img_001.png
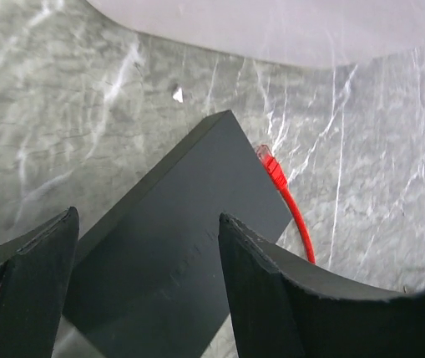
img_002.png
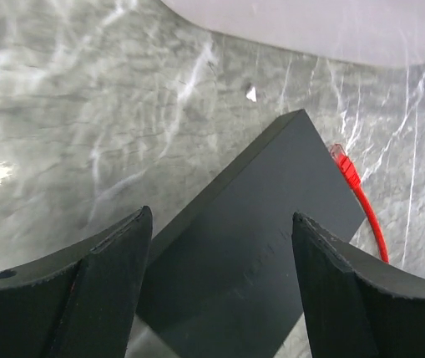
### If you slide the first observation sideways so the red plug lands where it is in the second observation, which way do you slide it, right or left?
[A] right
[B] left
A

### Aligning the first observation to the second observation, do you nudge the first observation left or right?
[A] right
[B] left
A

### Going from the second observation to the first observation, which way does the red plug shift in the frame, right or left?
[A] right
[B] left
B

